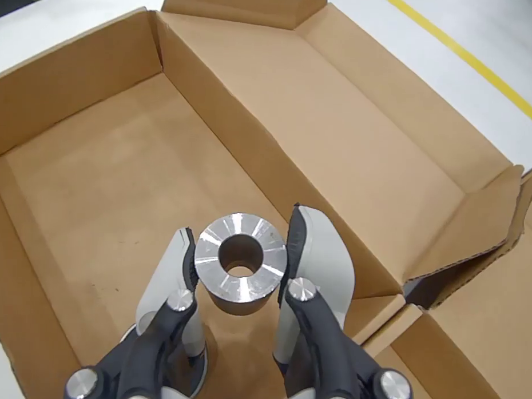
Operator: How wide should I open the fingers to get around the metal bushing in cm? No need to be exact.
Robot: About 4 cm across.
